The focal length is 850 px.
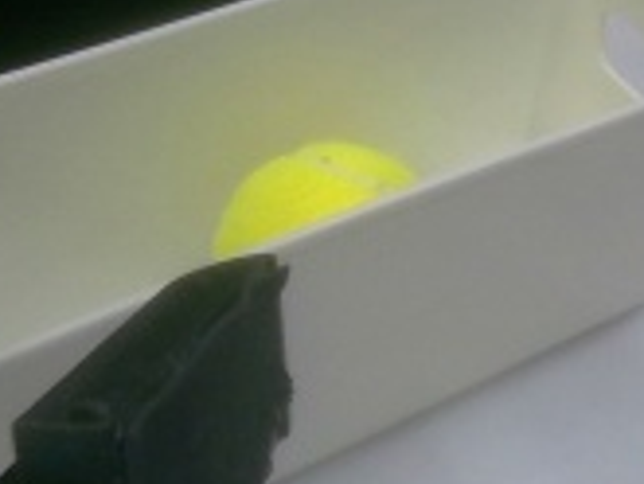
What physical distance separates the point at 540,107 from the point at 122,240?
5.84 inches

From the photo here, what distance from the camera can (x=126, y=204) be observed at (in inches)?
10.79

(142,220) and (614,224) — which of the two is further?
(142,220)

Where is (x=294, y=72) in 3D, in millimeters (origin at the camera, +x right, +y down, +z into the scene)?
(-7, -51, 266)

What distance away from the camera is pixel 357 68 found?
27.2cm

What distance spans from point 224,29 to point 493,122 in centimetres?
10.5

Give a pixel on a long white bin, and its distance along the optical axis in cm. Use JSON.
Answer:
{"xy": [552, 224], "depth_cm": 21.4}

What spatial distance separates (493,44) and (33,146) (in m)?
0.143

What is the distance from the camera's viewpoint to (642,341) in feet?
0.843

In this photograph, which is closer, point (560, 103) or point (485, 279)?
point (485, 279)

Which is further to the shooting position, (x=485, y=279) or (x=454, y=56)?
(x=454, y=56)

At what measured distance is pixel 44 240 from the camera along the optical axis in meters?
0.272

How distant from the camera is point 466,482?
0.241 m

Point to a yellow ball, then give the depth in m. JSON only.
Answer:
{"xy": [314, 193], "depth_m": 0.239}

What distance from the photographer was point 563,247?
0.222 m

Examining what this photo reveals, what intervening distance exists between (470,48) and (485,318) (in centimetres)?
10.0

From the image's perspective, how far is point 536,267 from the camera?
0.224 m

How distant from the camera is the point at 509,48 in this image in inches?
11.32

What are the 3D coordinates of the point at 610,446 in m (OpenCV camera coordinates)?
(0.084, 0.060, 0.237)
